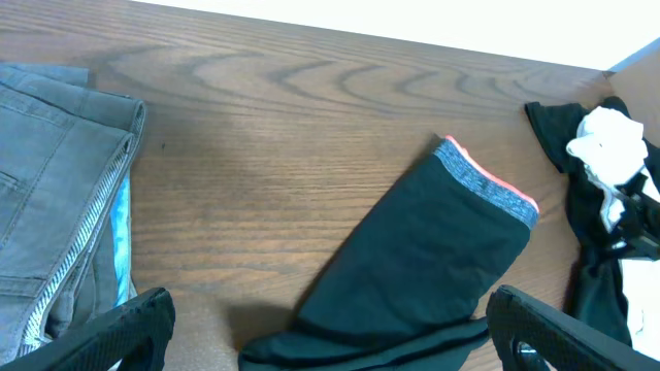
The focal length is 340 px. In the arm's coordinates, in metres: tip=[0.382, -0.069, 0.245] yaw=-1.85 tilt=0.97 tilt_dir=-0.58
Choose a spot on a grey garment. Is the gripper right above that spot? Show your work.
Grey garment: pixel (69, 124)
Where the gripper would land: (220, 332)
Error right in the picture ≈ -0.141 m
Error up in the picture ≈ 0.141 m
Picture right, in the arm's axes = (cos(yaw), sin(yaw)) = (cos(-1.85), sin(-1.85)) = (-0.276, -0.961)
Picture up, in the arm's axes = (-sin(yaw), cos(yaw)) = (0.961, -0.276)
Move = error right × picture right + error up × picture up = -0.141 × (-0.276, -0.961) + 0.141 × (0.961, -0.276) = (0.174, 0.097) m
Goal = tip + move = (0.382, -0.069) + (0.174, 0.097) = (0.556, 0.028) m
Length of the move = √(0.174² + 0.097²) = 0.199 m
Lined up (within 0.02 m)? 0.199 ≥ 0.02, so no
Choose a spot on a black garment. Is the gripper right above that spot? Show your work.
Black garment: pixel (438, 240)
Where the gripper would land: (220, 332)
Error right in the picture ≈ 0.257 m
Error up in the picture ≈ 0.115 m
Picture right, in the arm's axes = (cos(yaw), sin(yaw)) = (cos(-1.85), sin(-1.85)) = (-0.276, -0.961)
Picture up, in the arm's axes = (-sin(yaw), cos(yaw)) = (0.961, -0.276)
Move = error right × picture right + error up × picture up = 0.257 × (-0.276, -0.961) + 0.115 × (0.961, -0.276) = (0.040, -0.279) m
Goal = tip + move = (0.382, -0.069) + (0.040, -0.279) = (0.422, -0.348) m
Length of the move = √(0.040² + (-0.279)²) = 0.282 m
Lined up (within 0.02 m)? 0.282 ≥ 0.02, so no
